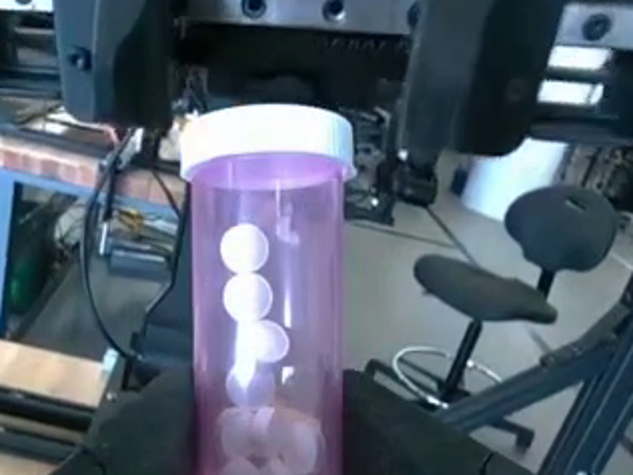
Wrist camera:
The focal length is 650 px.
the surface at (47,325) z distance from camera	2015 mm.
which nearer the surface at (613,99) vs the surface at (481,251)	The surface at (613,99).
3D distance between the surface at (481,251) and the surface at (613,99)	4334 mm.
